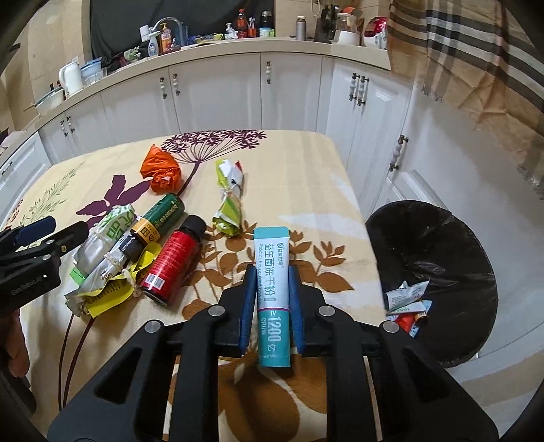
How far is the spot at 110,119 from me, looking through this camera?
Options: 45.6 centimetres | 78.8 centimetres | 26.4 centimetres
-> 78.8 centimetres
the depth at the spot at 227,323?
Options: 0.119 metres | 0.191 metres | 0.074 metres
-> 0.074 metres
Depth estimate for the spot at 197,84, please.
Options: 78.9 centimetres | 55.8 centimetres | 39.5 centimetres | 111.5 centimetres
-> 78.9 centimetres
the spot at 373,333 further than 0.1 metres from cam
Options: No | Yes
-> No
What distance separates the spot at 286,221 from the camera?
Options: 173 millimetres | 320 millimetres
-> 173 millimetres
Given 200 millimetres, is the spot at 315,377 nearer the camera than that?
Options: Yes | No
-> Yes
